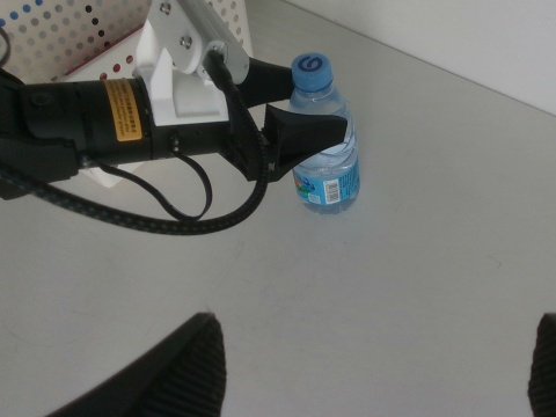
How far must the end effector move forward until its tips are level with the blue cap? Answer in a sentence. Only counting the approach direction, the blue cap is forward of the fingertip plane by 12.8 inches.
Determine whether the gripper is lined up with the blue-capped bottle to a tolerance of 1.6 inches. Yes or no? no
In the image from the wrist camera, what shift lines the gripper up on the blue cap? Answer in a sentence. The in-plane displacement between the gripper axis and the blue cap amounts to 1.5 inches left and 1.3 inches up.
